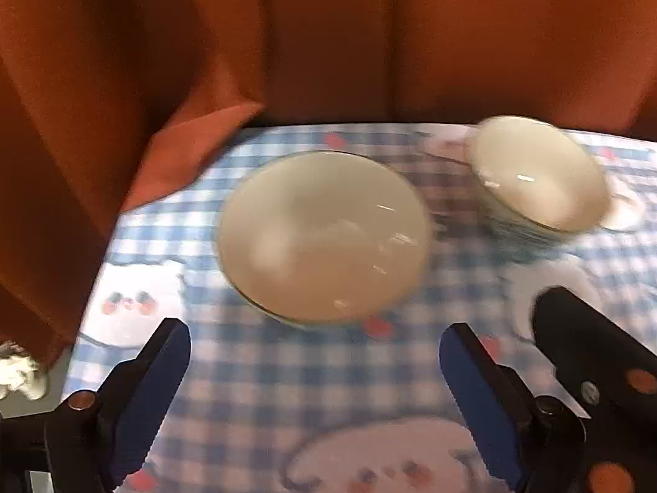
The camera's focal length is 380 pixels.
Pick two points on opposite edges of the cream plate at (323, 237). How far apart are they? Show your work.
Actual size ≈ 12.4 cm
Edges: (218, 256), (429, 218)
Size in the image = √((429 − 218)² + (256 − 218)²) = 214 px
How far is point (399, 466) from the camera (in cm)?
19.0
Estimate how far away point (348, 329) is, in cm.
25.1
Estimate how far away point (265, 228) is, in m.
0.25
